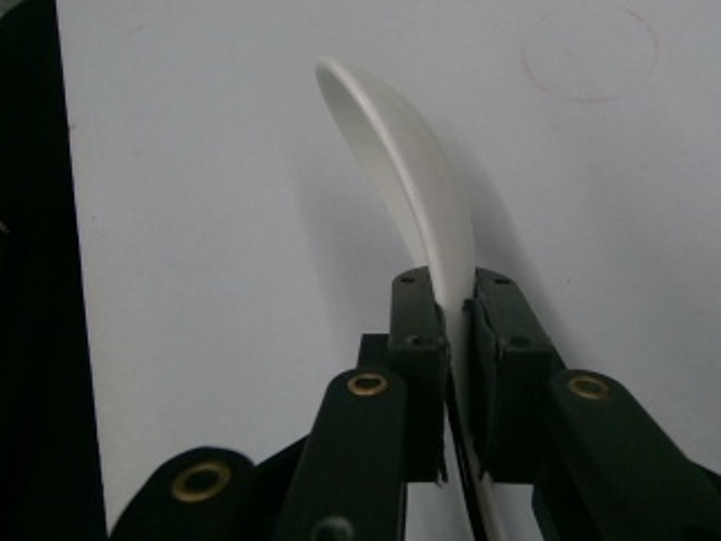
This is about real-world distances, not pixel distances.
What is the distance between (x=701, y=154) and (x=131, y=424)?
0.166 metres

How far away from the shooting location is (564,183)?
5.05 inches

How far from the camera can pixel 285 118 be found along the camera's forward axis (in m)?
0.160

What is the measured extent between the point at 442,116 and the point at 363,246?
1.90 inches

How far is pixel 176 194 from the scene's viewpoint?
15.9cm

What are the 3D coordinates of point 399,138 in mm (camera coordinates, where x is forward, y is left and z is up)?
(95, -8, 26)

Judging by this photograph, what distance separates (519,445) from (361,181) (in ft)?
0.287

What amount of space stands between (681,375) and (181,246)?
0.137 metres

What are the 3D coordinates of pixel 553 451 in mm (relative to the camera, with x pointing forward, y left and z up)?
(67, -27, -26)

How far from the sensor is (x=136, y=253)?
154 millimetres

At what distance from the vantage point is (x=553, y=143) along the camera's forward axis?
13.4cm

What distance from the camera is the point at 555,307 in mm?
117

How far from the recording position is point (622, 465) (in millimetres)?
51

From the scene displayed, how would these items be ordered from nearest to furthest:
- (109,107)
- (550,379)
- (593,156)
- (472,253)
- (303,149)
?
(550,379) < (472,253) < (593,156) < (303,149) < (109,107)

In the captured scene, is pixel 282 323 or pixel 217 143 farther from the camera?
pixel 217 143

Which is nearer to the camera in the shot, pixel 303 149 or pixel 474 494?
pixel 474 494

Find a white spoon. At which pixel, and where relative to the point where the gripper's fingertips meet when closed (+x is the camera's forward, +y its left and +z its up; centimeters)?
(408,158), offset (-1.7, 0.9, 2.8)

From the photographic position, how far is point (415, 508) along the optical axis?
0.291 ft
